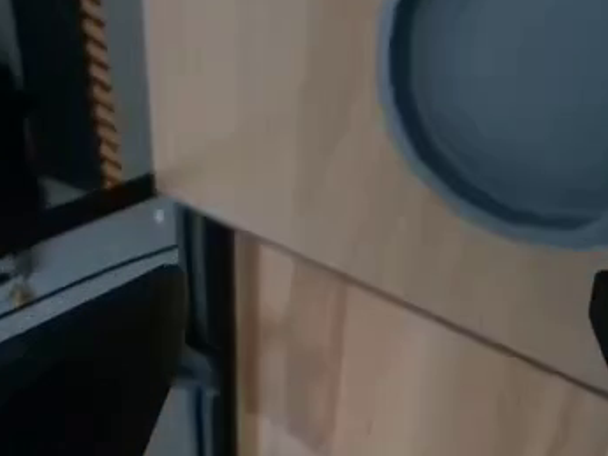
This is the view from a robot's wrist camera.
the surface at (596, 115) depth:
0.115 m
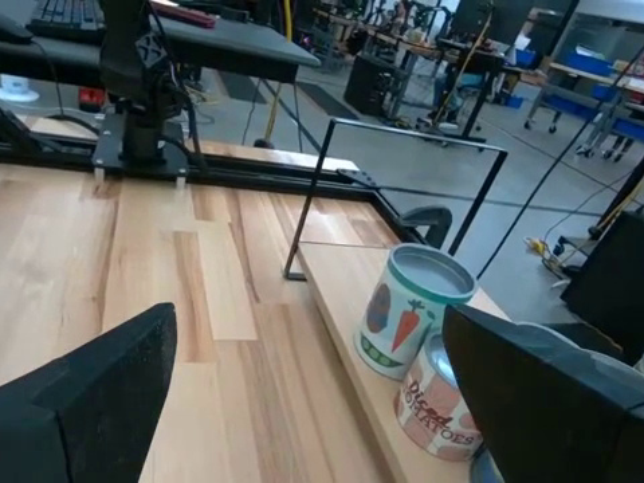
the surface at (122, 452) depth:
0.074 m
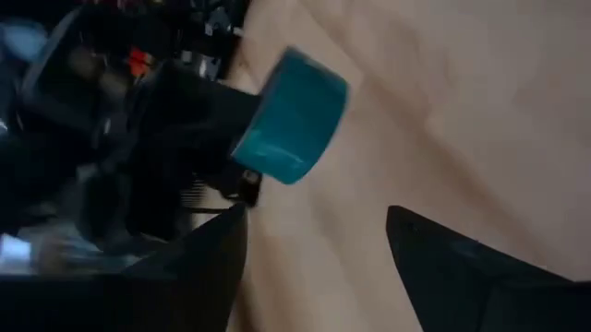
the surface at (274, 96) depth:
0.142 m
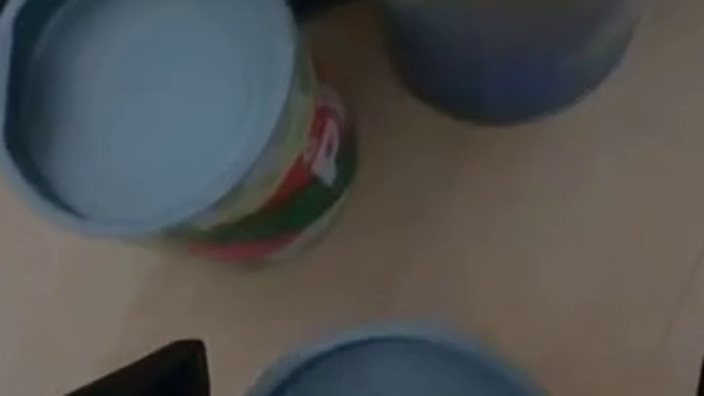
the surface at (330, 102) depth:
0.159 m
